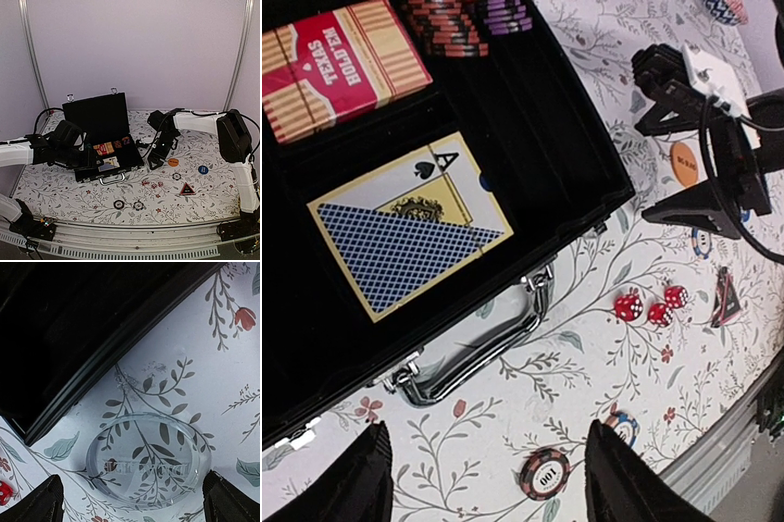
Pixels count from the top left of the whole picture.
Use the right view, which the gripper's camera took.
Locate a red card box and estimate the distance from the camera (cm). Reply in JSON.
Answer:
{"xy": [334, 68], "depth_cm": 15.4}

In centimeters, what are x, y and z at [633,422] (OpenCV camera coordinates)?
(9.3, 13.3, 27.9)

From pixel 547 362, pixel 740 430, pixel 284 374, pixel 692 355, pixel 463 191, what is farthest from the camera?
pixel 740 430

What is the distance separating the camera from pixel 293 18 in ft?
0.460

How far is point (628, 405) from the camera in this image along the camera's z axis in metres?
0.286

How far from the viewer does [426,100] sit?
0.189m

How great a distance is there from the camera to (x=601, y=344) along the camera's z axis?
27.1 centimetres

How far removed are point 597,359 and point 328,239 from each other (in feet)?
0.667

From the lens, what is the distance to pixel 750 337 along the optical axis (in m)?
0.423

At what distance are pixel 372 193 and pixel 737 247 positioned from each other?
42.0cm

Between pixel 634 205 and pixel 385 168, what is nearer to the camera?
pixel 385 168

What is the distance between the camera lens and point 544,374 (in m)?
0.241

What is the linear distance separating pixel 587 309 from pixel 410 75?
0.193 m

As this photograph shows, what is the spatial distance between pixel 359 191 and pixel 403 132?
0.147 feet

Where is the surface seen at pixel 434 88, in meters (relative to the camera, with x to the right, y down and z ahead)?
(-0.049, -0.098, 0.191)

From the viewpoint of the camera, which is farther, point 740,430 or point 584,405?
point 740,430

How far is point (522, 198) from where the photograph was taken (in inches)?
8.34

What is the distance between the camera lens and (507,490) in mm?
220
